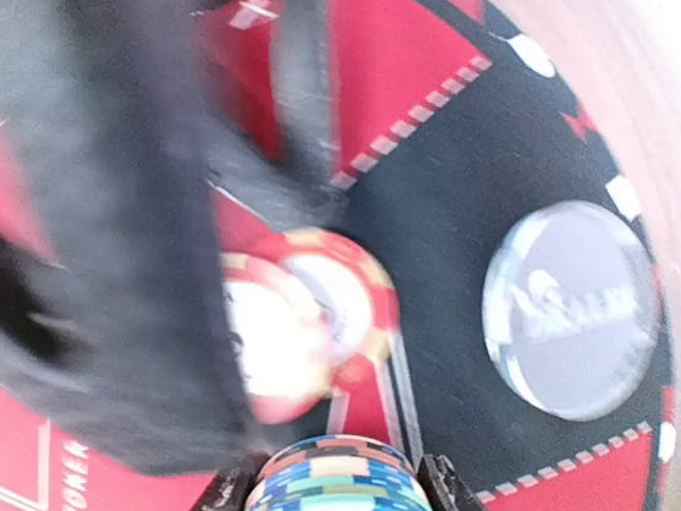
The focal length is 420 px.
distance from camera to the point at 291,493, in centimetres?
6.2 cm.

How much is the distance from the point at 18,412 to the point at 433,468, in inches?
4.3 in.

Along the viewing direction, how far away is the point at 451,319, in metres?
0.105 m.

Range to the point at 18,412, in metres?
0.085 m.

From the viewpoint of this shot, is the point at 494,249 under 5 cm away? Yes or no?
No.

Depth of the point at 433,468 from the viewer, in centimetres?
8.2 cm.

